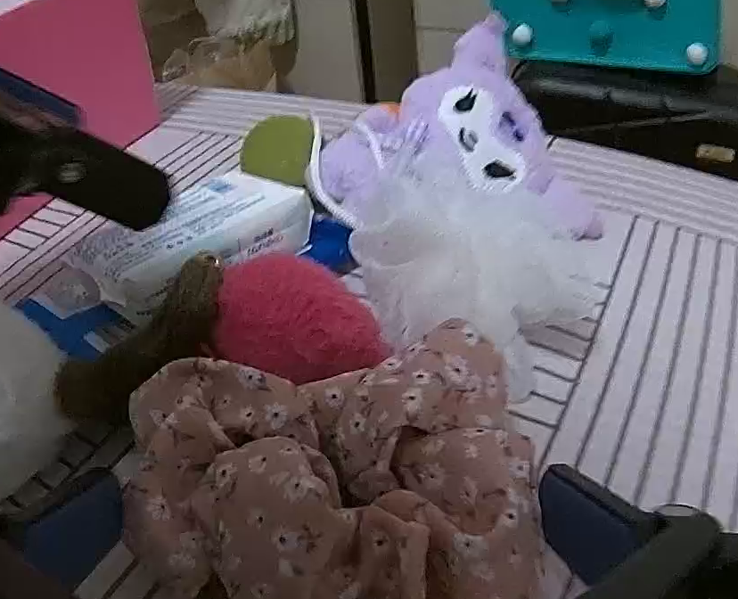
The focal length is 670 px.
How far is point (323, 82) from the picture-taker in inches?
50.39

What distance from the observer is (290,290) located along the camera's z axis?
0.610ft

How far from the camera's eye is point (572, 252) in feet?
0.711

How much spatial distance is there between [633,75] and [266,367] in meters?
0.729

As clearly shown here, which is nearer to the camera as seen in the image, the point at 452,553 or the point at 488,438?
the point at 452,553

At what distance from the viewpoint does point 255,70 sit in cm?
114.1

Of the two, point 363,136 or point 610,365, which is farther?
point 363,136

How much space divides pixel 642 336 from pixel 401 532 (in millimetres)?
133

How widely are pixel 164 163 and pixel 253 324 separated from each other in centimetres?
20.7

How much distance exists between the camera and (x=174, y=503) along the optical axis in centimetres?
14.2

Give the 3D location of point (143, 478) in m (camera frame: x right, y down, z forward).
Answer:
(-0.053, 0.042, 0.147)

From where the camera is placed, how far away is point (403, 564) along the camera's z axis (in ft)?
0.399

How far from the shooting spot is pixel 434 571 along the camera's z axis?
0.126m

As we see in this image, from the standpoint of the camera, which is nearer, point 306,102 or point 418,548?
point 418,548

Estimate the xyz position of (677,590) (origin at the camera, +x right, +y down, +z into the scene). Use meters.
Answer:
(0.041, 0.037, 0.074)

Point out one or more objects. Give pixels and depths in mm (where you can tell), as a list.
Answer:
- floral scrunchie [339,510]: 131 mm
- white mesh puff [463,269]
- pink plush [294,314]: 181 mm
- purple rabbit plush [481,144]: 257 mm

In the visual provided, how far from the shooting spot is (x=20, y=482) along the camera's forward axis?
6.38 inches

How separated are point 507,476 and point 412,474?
0.83 inches
